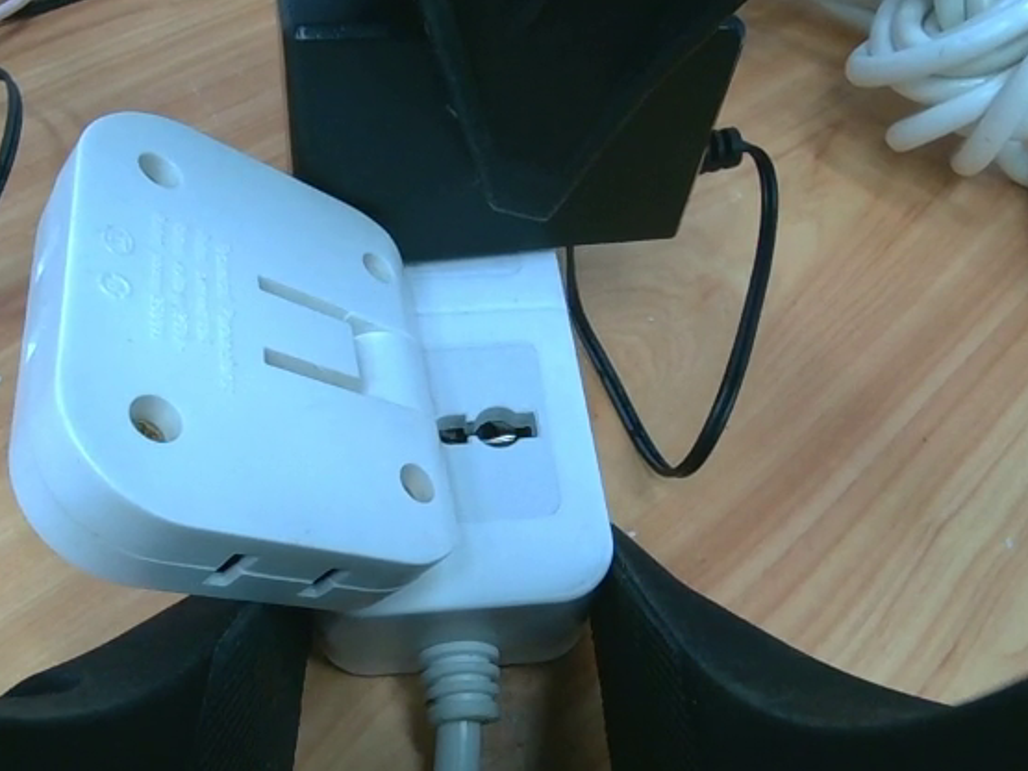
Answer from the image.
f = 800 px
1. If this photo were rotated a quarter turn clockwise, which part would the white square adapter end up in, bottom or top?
top
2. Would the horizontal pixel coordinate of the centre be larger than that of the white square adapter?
yes
